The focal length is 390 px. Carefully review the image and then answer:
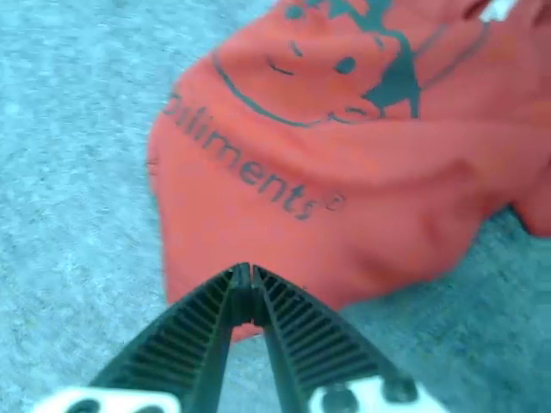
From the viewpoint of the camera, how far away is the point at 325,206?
19.0 centimetres

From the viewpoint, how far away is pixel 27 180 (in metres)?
0.219

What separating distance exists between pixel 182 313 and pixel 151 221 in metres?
0.119

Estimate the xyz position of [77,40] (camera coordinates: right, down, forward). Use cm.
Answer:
(-11.4, -9.7, 22.7)

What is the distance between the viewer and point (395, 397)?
0.074 metres

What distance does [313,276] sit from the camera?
18.9 centimetres

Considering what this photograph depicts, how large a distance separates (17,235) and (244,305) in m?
0.164

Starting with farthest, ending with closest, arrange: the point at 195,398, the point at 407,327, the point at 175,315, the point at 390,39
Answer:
the point at 407,327, the point at 390,39, the point at 175,315, the point at 195,398

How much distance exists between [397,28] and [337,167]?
70 mm

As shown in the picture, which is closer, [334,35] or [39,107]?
[334,35]

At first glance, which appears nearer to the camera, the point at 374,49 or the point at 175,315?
the point at 175,315

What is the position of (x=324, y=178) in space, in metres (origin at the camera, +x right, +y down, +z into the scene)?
(0.024, -0.013, 0.185)

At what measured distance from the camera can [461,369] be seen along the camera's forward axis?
19.4 centimetres

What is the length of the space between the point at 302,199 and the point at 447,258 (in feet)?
0.235

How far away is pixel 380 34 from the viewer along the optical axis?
0.175 meters

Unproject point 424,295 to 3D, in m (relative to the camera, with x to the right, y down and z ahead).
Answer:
(0.076, 0.045, 0.199)

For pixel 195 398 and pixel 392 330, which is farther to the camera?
pixel 392 330

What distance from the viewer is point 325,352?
8.8 cm

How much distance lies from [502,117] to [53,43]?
0.803 feet

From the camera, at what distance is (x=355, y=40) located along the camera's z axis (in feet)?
0.577

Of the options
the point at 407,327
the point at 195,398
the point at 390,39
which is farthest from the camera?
the point at 407,327

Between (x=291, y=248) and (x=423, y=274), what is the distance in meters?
0.063

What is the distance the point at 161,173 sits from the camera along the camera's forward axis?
19.3cm
